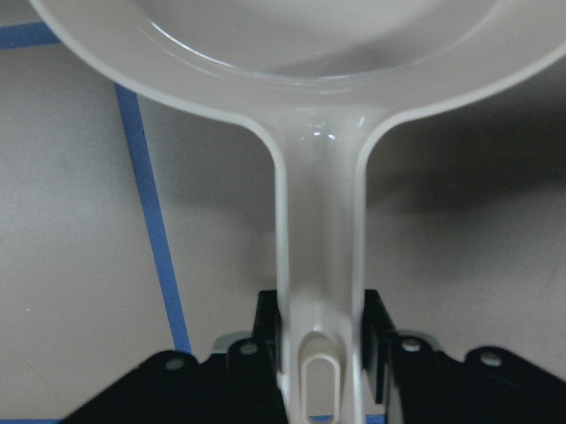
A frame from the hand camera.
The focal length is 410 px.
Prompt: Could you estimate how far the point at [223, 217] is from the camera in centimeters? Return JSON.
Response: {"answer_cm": 21.6}

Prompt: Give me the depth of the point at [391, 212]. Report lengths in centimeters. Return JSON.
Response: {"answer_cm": 21.0}

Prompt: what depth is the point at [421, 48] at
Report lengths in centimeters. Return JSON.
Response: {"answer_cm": 18.3}

